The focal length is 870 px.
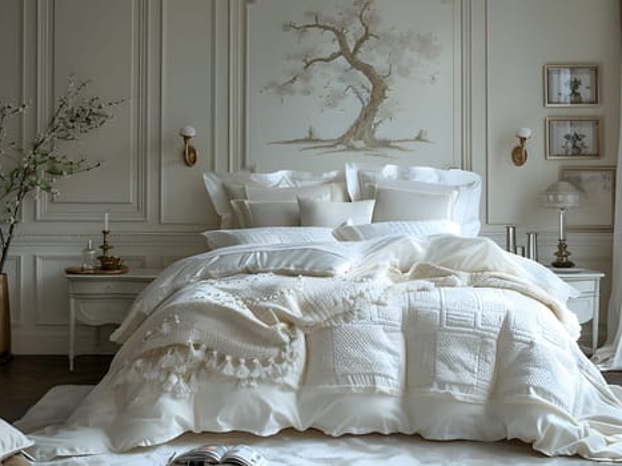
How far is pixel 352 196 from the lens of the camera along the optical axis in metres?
5.53

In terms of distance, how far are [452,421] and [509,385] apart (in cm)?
27

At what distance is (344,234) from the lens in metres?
4.97

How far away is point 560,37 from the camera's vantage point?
5.78m

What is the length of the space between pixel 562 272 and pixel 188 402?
278 cm

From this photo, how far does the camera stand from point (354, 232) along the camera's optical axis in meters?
4.91

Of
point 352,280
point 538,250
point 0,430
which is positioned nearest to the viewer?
point 0,430

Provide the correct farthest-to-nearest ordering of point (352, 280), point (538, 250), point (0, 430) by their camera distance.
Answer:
point (538, 250)
point (352, 280)
point (0, 430)

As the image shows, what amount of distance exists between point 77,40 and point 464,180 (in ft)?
9.01

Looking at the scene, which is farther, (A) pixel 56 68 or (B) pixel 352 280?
(A) pixel 56 68

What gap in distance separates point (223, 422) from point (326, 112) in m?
2.88

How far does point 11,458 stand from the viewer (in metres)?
3.00

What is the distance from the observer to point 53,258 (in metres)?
5.89

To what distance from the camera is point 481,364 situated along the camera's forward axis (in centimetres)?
349

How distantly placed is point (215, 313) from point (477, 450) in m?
1.19

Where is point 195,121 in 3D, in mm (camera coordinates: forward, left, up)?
(5879, 781, 751)

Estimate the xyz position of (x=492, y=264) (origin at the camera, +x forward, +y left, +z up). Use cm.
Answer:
(411, -87, -15)

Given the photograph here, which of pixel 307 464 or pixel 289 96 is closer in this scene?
pixel 307 464

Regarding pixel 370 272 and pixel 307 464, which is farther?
pixel 370 272

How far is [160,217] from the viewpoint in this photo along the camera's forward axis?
19.3ft

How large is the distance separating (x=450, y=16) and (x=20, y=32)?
2.89 metres

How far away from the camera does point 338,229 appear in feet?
16.5

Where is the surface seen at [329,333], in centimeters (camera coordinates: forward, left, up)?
(354, -8, -41)
